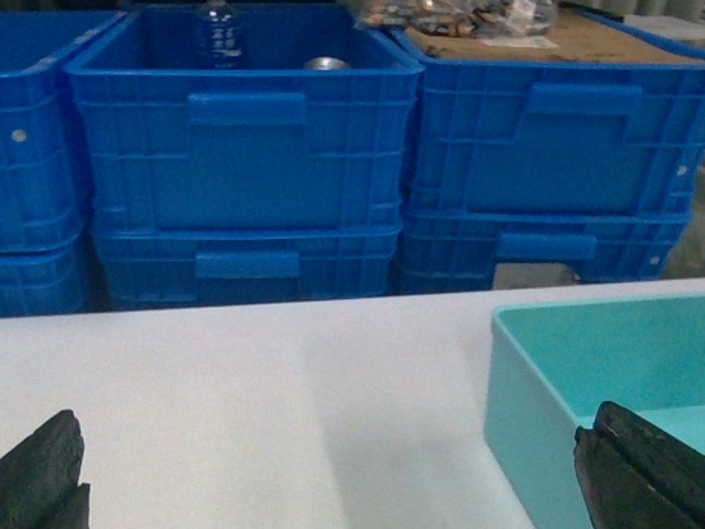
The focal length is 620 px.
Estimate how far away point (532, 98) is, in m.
0.581
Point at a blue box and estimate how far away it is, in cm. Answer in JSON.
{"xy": [565, 139], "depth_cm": 61.5}
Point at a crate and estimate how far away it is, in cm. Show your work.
Pixel: (275, 143)
Endpoints: (86, 120), (406, 117)
Span in the image = sqrt((406 - 86)^2 + (120 - 117)^2) = 320 px
Actual span: about 29.0 cm
Depth = focal length * actual span / span in the image = 620 * 29.0 / 320 = 56.2 cm
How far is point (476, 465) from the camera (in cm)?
41.5
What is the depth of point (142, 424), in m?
0.452
